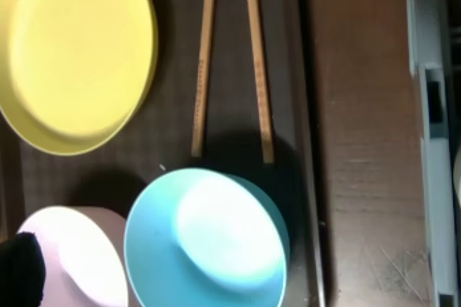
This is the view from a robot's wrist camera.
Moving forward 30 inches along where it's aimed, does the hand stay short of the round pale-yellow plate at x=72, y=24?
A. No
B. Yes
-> A
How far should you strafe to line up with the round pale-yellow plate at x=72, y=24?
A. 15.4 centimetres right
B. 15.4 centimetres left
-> B
